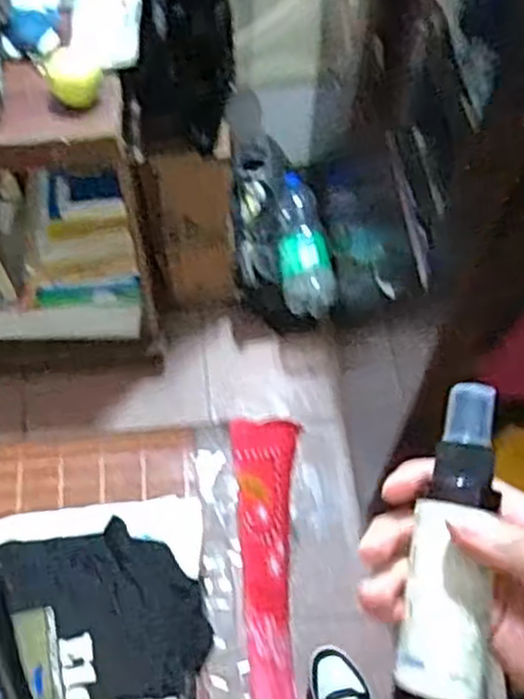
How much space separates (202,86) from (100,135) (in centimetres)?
24.4

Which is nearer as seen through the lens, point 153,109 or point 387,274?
point 387,274

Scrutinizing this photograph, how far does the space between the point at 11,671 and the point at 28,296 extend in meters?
1.280

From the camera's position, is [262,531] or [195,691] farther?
[262,531]

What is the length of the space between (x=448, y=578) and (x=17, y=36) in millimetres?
1001

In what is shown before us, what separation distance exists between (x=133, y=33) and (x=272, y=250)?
0.567 metres

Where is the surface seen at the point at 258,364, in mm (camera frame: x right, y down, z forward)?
(-11, 32, 1623)

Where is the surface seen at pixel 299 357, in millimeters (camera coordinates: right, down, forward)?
(75, 18, 1634)

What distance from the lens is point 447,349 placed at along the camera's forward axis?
0.926 meters

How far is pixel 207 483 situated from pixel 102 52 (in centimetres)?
61.6

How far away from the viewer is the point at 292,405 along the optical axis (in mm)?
1574

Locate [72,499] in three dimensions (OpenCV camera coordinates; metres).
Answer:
(-0.270, 0.213, 1.071)

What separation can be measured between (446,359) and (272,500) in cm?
36.5

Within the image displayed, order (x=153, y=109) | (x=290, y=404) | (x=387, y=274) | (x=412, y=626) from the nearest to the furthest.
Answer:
(x=412, y=626) → (x=387, y=274) → (x=153, y=109) → (x=290, y=404)

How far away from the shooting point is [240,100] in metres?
1.556

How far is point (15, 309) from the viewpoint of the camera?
1.547 m

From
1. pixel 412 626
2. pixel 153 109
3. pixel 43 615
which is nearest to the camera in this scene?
pixel 412 626

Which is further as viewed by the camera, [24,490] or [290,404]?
[290,404]

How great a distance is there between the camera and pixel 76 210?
1.424 m

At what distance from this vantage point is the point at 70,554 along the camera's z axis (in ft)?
3.107

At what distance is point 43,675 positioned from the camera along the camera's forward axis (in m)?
0.891

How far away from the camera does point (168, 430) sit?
44.51 inches

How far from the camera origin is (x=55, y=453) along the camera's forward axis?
3.675 feet
